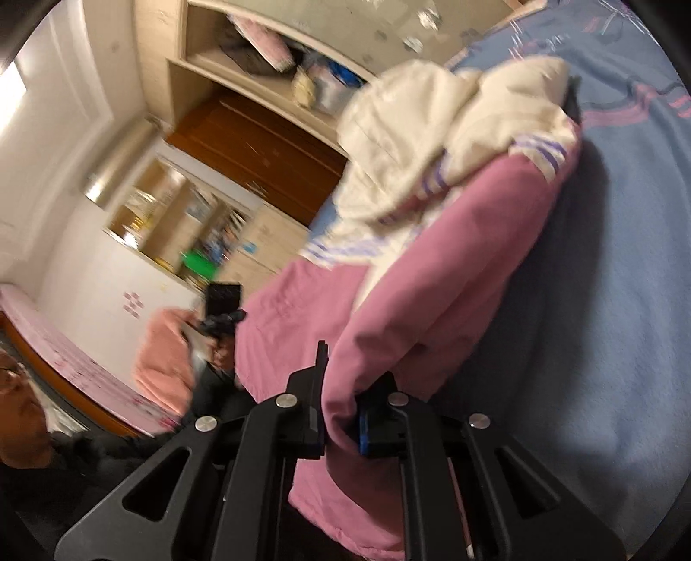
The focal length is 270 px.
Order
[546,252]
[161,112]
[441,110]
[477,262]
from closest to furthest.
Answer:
1. [477,262]
2. [546,252]
3. [441,110]
4. [161,112]

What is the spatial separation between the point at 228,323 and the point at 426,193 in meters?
0.441

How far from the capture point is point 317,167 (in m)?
2.303

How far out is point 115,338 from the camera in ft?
5.665

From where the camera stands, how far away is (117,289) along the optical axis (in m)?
1.727

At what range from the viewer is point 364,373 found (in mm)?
88

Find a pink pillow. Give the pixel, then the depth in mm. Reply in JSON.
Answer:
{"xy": [164, 358], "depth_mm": 1226}

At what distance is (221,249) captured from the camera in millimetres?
2070

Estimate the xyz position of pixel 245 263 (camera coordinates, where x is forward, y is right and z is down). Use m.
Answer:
(1.780, -0.681, -0.135)

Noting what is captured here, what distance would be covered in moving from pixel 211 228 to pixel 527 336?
2.369m

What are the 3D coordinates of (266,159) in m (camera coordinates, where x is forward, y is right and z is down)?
(2.104, -0.666, -1.081)

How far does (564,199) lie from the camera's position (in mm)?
132

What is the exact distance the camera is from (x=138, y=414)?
144.8 centimetres

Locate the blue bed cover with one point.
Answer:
[605, 281]

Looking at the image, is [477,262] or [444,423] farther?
[477,262]

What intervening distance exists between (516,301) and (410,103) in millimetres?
257

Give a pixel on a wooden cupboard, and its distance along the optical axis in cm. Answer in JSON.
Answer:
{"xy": [259, 143], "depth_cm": 209.1}

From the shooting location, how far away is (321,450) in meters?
0.069

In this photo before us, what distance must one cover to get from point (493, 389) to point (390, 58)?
1293mm

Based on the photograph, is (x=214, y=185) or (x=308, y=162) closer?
(x=214, y=185)
